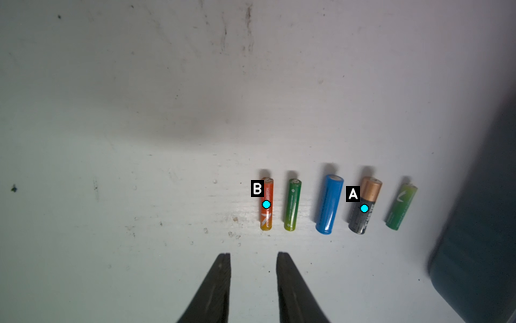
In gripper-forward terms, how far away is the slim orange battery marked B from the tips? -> 5.3 cm.
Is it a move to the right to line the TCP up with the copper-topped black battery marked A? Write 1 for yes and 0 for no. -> 1
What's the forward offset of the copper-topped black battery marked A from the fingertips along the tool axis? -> 5.9 cm.
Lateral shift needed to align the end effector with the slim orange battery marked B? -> 0.8 cm to the right.
